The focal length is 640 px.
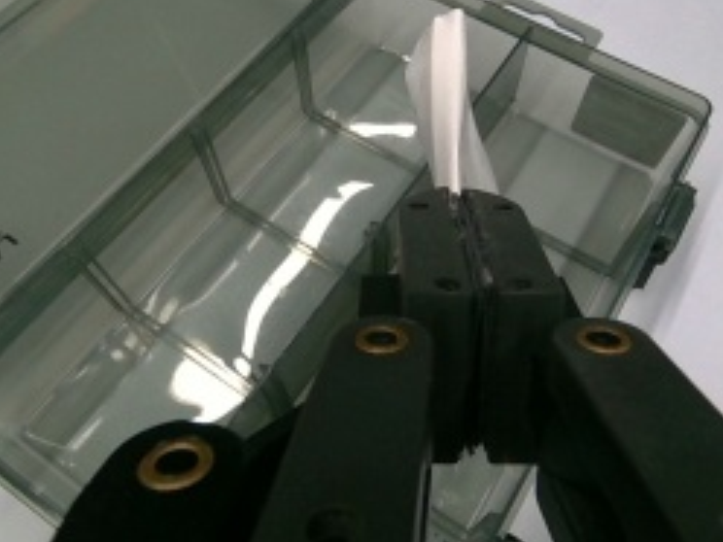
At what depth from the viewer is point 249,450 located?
65 millimetres

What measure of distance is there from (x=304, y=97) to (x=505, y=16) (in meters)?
0.078

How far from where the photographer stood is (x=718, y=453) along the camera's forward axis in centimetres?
5.5

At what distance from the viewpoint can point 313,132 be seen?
0.774ft

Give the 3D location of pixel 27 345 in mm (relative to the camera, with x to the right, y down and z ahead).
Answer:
(-90, 20, 180)

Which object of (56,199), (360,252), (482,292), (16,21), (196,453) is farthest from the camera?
(16,21)

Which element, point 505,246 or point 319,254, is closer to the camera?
point 505,246

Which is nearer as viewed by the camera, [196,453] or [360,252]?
[196,453]

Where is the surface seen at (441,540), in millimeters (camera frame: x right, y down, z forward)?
(22, 72, 171)

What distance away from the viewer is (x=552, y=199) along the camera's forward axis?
0.726 ft

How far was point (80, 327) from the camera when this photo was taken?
0.195 m

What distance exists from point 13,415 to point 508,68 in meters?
0.183

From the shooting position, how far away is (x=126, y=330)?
0.662 feet

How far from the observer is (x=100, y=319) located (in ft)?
0.653

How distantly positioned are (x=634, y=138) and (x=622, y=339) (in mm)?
164

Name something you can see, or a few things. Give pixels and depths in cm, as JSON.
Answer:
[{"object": "card", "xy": [450, 115], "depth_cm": 11.6}]

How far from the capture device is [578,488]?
68 millimetres

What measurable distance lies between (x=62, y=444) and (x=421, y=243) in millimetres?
140
